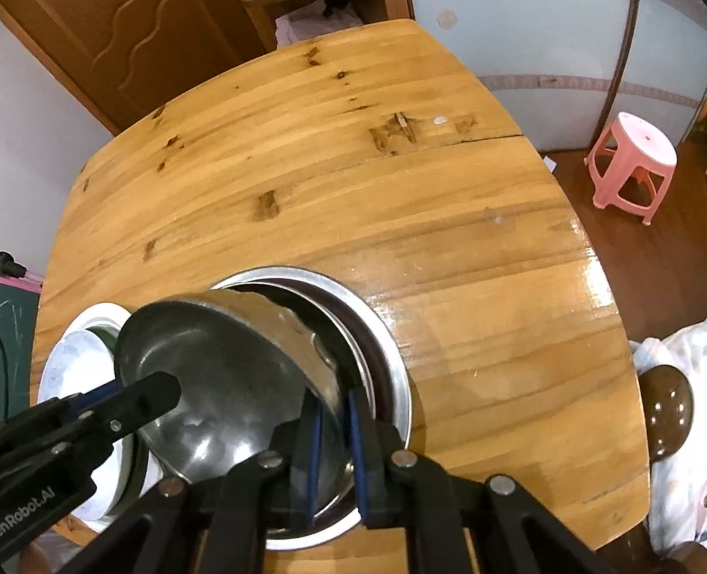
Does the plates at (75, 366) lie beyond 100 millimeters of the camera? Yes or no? yes
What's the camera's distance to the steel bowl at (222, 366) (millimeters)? 135 millimeters
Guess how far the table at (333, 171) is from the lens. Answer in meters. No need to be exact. 0.26 meters
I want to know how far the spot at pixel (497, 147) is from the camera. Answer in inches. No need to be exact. 9 inches
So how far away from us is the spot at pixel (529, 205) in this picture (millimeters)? 211 millimeters
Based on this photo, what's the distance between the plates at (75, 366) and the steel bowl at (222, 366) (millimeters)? 239 millimeters
